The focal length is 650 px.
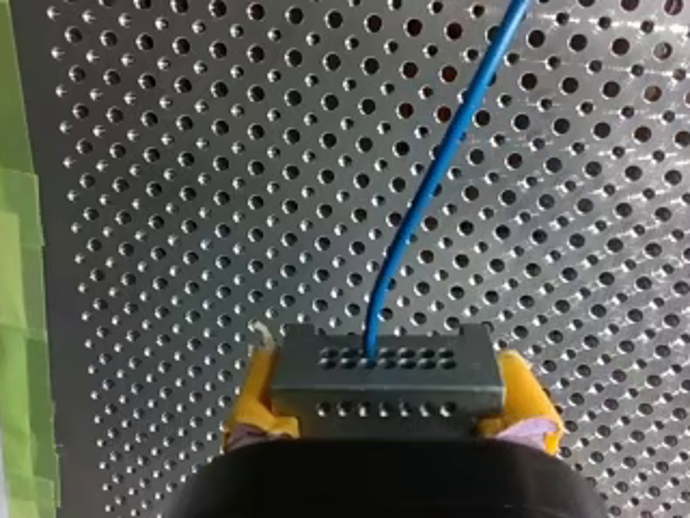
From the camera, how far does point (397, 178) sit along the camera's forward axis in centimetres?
36.0

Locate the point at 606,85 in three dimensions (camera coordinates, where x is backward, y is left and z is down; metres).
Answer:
(-0.321, -0.131, -0.087)

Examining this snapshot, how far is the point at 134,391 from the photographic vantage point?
0.44 m

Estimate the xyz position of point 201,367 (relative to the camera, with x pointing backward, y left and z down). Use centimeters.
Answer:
(-42.6, 9.3, 7.1)

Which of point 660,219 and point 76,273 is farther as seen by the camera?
point 76,273

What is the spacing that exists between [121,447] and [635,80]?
399 millimetres

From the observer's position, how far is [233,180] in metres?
0.37

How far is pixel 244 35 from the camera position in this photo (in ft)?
1.12

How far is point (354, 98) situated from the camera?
1.126 feet

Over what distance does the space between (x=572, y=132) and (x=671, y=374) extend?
15.7 centimetres

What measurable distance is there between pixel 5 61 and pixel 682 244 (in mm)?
381

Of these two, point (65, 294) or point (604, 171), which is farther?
point (65, 294)

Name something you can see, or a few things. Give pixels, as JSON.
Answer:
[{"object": "connector", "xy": [389, 374]}]

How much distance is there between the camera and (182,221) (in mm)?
388

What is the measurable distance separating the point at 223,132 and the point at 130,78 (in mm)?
56

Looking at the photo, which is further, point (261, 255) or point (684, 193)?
point (261, 255)

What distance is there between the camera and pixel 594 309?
1.205 ft

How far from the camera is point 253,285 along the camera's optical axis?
39.6 cm
